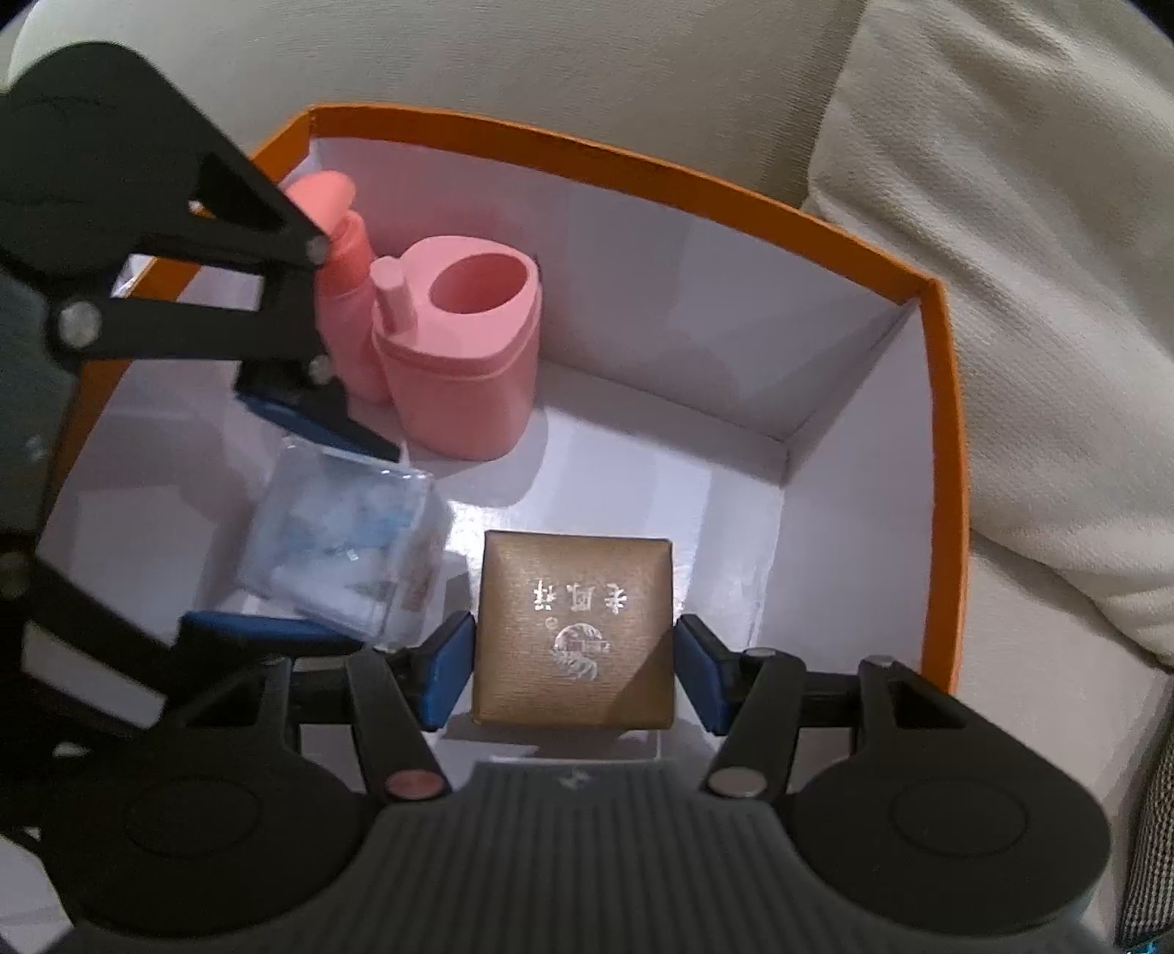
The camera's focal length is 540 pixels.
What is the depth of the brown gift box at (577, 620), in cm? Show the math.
Real size ≈ 5.2 cm
Opposite edges: (572, 726), (581, 536)
Size in the image = sqrt((581 - 572)^2 + (726 - 536)^2) = 190 px
Depth = focal length * real size / size in the image = 540 * 5.2 / 190 = 14.8 cm
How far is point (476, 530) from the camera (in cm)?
20.5
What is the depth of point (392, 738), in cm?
6.6
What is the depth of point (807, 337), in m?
0.18
